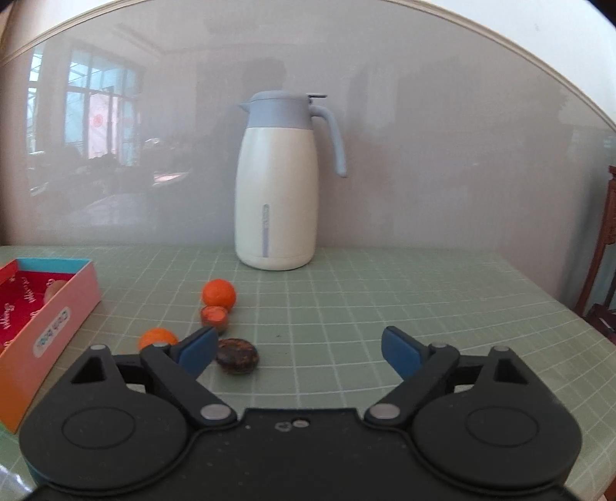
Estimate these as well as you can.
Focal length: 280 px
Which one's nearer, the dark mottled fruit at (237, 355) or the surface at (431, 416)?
The surface at (431, 416)
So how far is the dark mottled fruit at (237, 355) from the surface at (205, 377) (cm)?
4.0 centimetres
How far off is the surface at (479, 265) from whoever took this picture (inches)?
19.4 inches
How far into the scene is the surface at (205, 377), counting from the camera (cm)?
22.3 centimetres
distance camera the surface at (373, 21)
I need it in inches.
15.3 inches
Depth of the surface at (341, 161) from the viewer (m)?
0.390 metres
